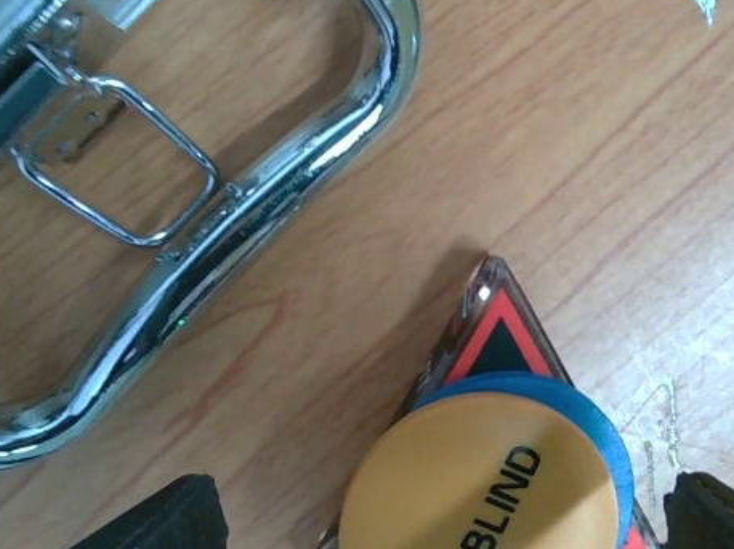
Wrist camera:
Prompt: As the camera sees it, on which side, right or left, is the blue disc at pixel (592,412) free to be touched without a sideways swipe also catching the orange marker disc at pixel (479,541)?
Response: Right.

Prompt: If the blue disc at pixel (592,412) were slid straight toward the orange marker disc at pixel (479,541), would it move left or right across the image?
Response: Left.

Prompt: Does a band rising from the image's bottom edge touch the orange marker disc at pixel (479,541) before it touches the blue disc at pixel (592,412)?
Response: Yes.

